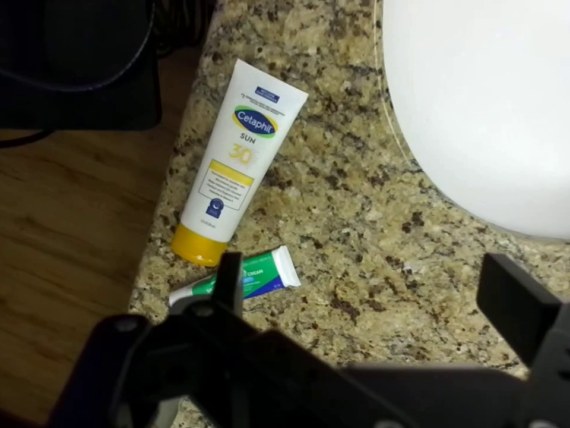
Q: Estimate the distance from the camera to point <445, 371>. Measure in inches. Use a full sentence.
A: In camera coordinates, point <445, 371> has a depth of 3.8 inches.
Q: Under 8.7 inches from the camera, point <307, 88>?
A: No
Q: Locate a white tube and estimate the distance from the camera (inches).
A: <240, 154>, 13.5 inches
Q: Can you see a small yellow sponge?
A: No
